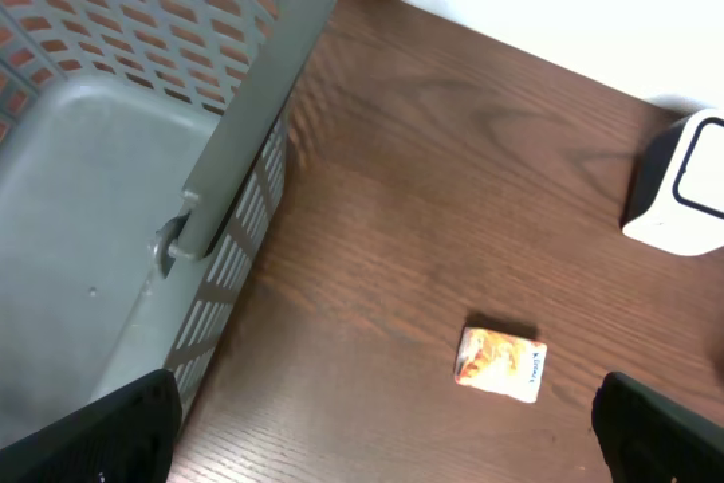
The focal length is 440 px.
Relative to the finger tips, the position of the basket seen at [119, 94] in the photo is higher.
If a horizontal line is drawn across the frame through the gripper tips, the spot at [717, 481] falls below it.
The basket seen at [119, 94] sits 43.5 centimetres from the gripper's fingertips.
